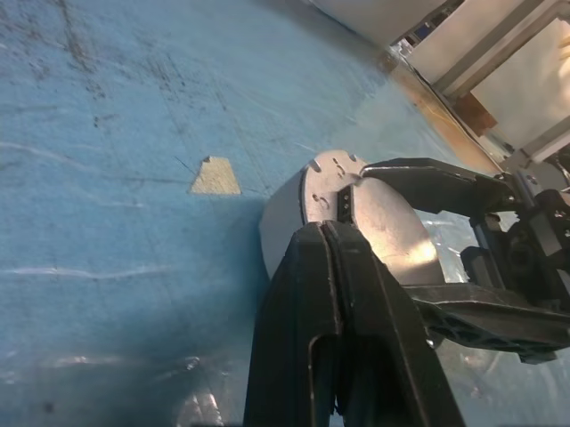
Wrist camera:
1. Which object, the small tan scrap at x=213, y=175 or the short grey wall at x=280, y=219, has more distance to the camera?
The small tan scrap
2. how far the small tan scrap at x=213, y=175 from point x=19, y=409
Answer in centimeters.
11 centimeters
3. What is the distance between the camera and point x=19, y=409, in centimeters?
8 centimeters
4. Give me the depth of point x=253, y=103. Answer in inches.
10 inches
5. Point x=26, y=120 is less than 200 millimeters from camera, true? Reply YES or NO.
YES
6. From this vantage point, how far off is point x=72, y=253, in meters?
0.10 meters
